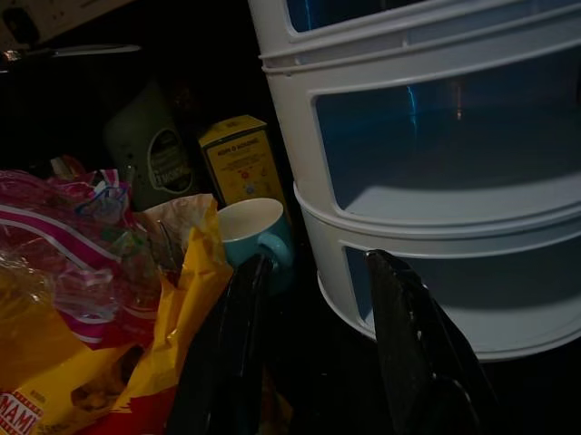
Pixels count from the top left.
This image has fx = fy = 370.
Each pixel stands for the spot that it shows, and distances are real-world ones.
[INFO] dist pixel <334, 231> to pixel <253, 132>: 23.8 centimeters.
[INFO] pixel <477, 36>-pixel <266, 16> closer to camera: Pixel <477, 36>.
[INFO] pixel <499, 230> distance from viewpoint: 21.4 centimeters.
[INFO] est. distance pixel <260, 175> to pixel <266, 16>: 26.9 centimeters.
